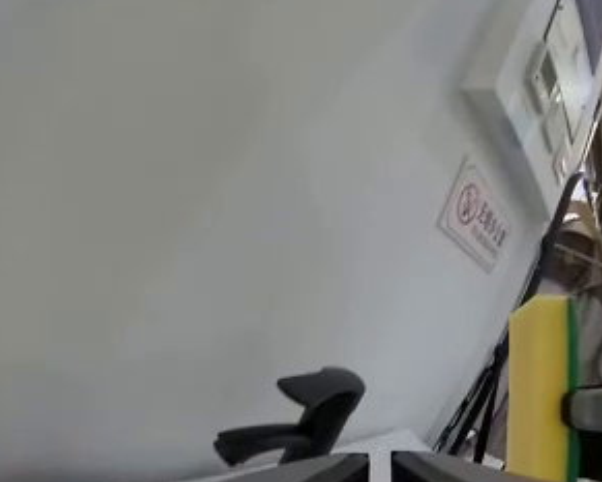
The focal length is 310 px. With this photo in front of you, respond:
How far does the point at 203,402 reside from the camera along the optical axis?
278mm

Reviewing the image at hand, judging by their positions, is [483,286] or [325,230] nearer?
[325,230]

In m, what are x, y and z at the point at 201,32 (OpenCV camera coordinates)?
(-0.078, -0.154, 0.219)

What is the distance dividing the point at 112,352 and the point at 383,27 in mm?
385

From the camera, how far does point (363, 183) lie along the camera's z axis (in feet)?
1.091

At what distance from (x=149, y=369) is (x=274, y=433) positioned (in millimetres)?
117

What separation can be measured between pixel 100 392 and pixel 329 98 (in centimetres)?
31.9

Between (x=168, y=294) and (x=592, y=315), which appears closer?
(x=168, y=294)

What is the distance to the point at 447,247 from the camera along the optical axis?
1.470ft

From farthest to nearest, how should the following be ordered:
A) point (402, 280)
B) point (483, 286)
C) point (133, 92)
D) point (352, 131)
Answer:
1. point (483, 286)
2. point (402, 280)
3. point (352, 131)
4. point (133, 92)

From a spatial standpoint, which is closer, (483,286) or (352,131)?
(352,131)

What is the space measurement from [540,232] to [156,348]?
2.576ft

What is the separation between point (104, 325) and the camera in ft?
0.726

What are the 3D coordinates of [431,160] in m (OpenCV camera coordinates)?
(0.163, -0.109, 0.380)

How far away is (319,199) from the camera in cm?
30.9

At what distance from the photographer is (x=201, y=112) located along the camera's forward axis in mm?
237

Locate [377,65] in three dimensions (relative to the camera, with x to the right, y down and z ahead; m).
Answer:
(0.071, -0.184, 0.304)

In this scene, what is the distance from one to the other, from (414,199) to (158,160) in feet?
0.952

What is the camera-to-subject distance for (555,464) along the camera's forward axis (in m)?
0.121

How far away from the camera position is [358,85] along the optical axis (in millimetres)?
299

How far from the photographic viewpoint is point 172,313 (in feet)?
0.836

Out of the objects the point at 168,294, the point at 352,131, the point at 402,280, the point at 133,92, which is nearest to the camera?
the point at 133,92

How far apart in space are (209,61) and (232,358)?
0.834 ft
